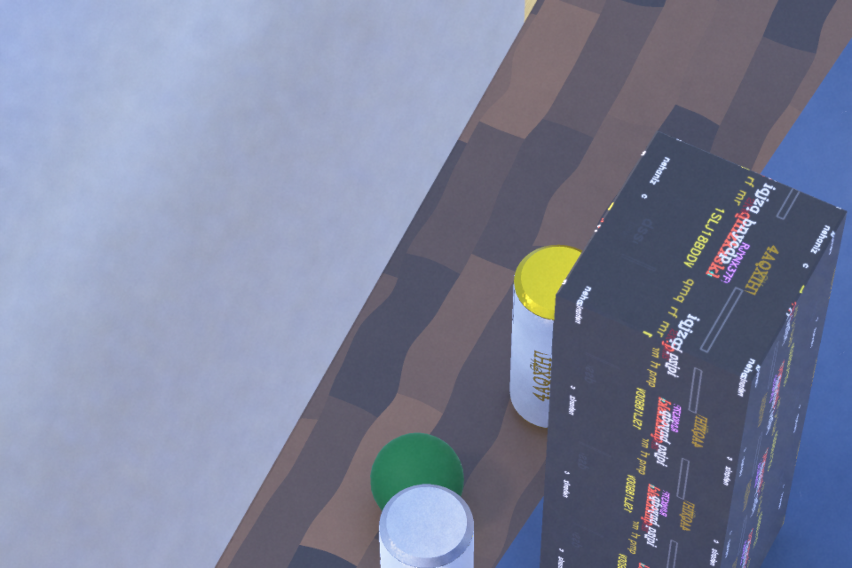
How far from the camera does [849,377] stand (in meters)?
1.105

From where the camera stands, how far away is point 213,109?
6.901 ft

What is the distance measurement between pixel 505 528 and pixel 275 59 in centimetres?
55.6

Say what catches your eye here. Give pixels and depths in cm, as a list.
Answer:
- box (685, 366): 87.9 cm

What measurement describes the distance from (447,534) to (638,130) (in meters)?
0.419

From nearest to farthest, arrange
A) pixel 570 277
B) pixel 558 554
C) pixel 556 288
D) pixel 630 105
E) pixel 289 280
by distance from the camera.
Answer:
pixel 570 277 → pixel 558 554 → pixel 556 288 → pixel 630 105 → pixel 289 280

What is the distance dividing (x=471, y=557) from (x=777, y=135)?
1.439 feet

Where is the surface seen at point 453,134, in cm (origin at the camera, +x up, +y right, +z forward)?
(14.3, 2.7, 277.3)

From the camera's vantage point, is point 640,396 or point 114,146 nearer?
point 640,396

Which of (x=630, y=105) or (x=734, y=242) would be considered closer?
(x=734, y=242)

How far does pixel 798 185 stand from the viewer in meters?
1.154

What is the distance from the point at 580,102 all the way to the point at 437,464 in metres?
0.328

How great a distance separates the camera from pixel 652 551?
98.2cm

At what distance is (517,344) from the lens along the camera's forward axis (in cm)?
174.5

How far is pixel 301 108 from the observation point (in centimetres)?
229.8

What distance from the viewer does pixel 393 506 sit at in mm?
1624

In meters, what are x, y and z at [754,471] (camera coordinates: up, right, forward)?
(-0.061, 0.107, 0.949)

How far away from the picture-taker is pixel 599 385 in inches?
35.97
